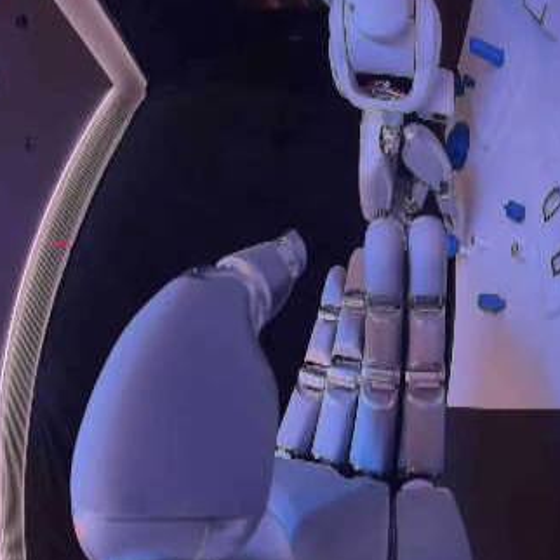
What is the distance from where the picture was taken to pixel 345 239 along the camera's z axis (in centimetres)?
73.6

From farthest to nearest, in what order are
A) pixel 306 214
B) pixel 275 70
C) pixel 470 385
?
pixel 275 70
pixel 306 214
pixel 470 385

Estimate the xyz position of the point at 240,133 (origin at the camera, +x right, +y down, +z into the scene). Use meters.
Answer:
(-0.168, -0.532, 0.981)

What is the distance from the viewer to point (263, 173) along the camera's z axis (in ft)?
2.887

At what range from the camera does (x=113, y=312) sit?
2.680 ft

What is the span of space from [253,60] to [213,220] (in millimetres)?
915

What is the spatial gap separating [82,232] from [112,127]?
650 millimetres

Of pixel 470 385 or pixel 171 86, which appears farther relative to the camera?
pixel 171 86

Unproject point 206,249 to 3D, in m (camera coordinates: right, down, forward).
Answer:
(-0.265, -0.092, 0.820)

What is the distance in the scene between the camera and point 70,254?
97.2 cm

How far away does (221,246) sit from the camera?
811 mm

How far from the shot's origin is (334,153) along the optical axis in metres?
0.848

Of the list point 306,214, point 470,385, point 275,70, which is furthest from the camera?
point 275,70

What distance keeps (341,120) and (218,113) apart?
601 mm

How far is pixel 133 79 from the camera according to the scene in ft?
4.434

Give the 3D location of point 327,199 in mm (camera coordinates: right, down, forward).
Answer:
(165, -226, 793)

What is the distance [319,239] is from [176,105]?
114.1cm

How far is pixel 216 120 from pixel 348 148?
0.643 m

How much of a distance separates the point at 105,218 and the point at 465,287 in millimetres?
1410

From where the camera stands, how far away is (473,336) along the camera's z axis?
0.728 feet

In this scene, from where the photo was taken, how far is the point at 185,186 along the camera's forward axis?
3.093 ft

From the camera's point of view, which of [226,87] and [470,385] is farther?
[226,87]
